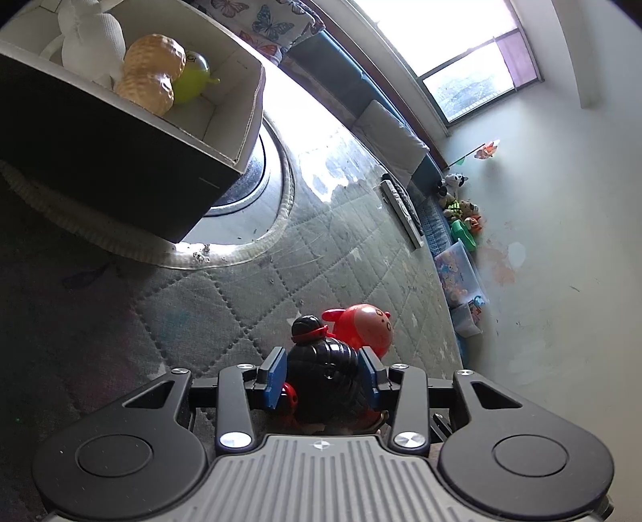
1. Find the grey quilted desk. Give the pixel, then the depth in centimeters.
column 249, row 297, 20.1 centimetres
2. Estimate how far from the lens the spot at pixel column 173, row 374 is. Tell me briefly.
About 8.9 centimetres.
3. Give the pixel coordinates of a white remote control.
column 401, row 213
4. Say how far the open grey cardboard box at pixel column 225, row 133 is from the spot at pixel column 286, row 157. Tell me briefly.
About 15.6 centimetres apart.
5. Please report the distance between the lens and the spot at pixel column 171, row 45. Tell me briefly.
About 13.0 centimetres from the camera.
